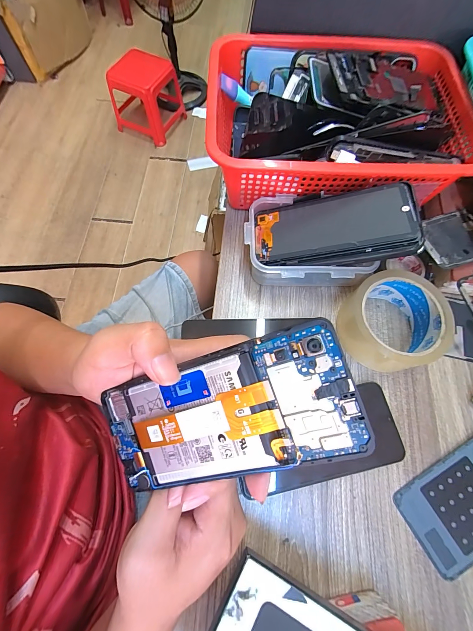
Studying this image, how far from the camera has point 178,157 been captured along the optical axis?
138.1 centimetres

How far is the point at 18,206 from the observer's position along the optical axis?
1.305 metres

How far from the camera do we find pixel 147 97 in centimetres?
122.6

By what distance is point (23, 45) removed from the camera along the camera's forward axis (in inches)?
55.35

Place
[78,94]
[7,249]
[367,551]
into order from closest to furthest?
[367,551] → [7,249] → [78,94]

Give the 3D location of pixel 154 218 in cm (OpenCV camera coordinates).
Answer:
(-38.4, -45.3, 127.8)

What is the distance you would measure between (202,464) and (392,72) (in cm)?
45.2

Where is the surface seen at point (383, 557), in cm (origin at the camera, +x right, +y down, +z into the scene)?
(13.0, 21.4, 24.3)

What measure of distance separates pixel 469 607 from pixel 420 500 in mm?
82

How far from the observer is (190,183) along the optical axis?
1344mm

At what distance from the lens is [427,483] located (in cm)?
26.1

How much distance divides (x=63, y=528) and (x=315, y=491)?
0.245 m

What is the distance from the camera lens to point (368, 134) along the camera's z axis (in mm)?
268

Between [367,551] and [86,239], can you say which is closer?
[367,551]

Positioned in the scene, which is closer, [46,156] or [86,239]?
[86,239]

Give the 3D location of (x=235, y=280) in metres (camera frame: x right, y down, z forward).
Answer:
(-0.001, -0.043, 0.334)

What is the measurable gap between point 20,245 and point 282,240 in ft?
4.564

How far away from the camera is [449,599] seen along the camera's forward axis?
9.22 inches

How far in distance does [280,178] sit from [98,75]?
72.52 inches

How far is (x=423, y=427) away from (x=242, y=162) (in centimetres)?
32.3

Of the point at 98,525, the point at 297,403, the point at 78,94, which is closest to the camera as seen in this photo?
the point at 297,403

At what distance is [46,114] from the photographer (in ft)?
4.957

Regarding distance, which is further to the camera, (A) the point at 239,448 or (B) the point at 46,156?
(B) the point at 46,156
